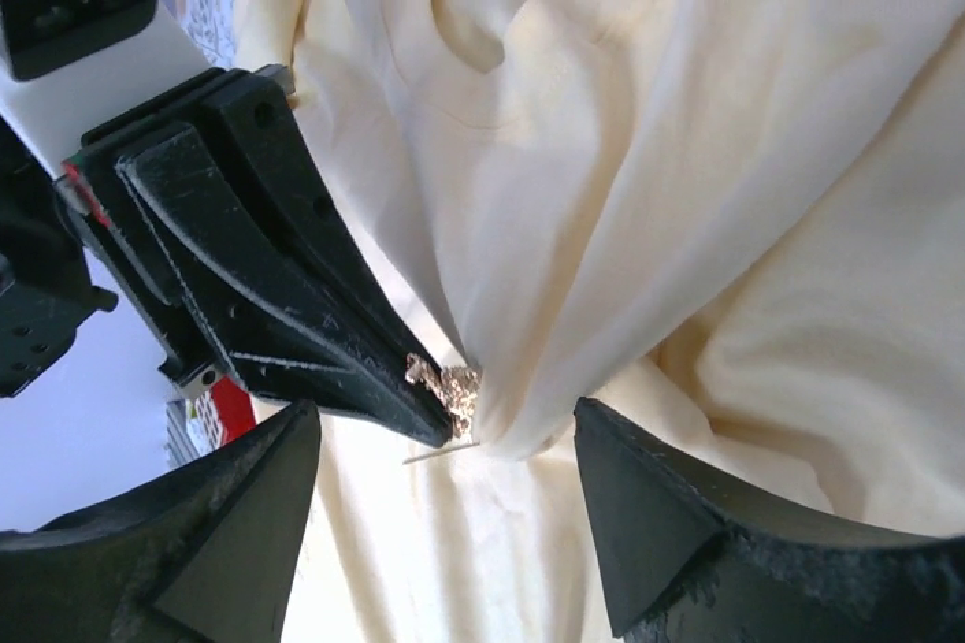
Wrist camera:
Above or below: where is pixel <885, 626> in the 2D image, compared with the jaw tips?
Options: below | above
below
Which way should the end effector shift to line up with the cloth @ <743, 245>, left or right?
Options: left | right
right
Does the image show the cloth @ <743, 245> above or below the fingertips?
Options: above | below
above
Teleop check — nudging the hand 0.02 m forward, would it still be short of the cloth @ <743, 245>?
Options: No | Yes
Yes
